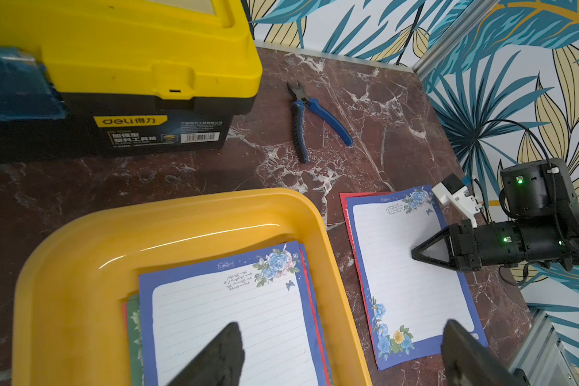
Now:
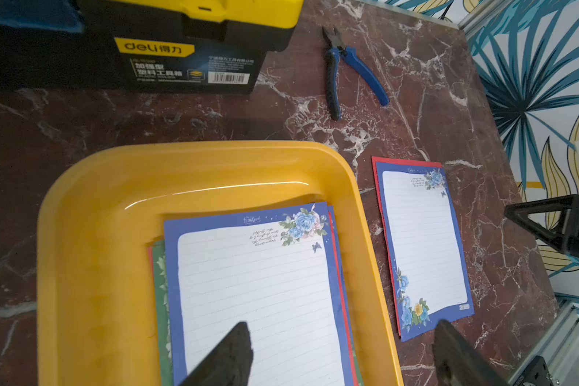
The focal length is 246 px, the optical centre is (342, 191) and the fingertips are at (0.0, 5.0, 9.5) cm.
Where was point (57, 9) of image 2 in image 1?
[44, 103]
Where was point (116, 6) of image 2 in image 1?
[96, 96]
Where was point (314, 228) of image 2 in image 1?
[287, 267]
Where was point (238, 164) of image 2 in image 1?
[210, 214]
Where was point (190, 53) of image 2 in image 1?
[163, 121]
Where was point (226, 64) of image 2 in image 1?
[197, 126]
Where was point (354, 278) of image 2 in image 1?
[327, 311]
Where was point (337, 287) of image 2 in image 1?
[312, 321]
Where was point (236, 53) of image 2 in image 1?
[206, 117]
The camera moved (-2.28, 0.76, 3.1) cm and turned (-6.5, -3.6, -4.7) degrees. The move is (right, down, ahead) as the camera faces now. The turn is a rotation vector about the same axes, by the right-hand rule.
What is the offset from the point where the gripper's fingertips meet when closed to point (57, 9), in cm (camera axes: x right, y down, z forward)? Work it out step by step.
In image 1: (44, 103)
Lens distortion: small, but non-square pixels can throw off triangulation
Estimated depth ≈ 14.5 cm
Right of the camera ≈ -16.9 cm
Down from the camera ≈ -10.1 cm
From the fingertips = (right, down, depth) − fingertips = (-16.9, -10.1, 14.5) − (0.0, 5.0, 9.5) = (-16.9, -15.1, 5.0) cm
Between the fingers? no
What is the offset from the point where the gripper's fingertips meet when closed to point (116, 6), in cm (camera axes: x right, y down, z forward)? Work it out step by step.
In image 1: (96, 96)
Lens distortion: small
Without the rotation = (96, 96) rotated by (6.5, 3.6, 4.7) degrees = (122, 49)
Shift in y = 49 − 6 = 43 px
Pixels from centre = 49 − 191 = -142 px
Depth = (focal length × move down − pixels from centre × move ahead) / shift = (246 × 0.76 − (-142) × 3.1) / 43 = (186.96 − (-440.2)) / 43 = 627.16 / 43 = 14.6 cm
Right of the camera ≈ -13.5 cm
Down from the camera ≈ -10.3 cm
From the fingertips = (right, down, depth) − fingertips = (-13.5, -10.3, 14.6) − (0.0, 5.0, 9.5) = (-13.5, -15.3, 5.1) cm
Between the fingers? no
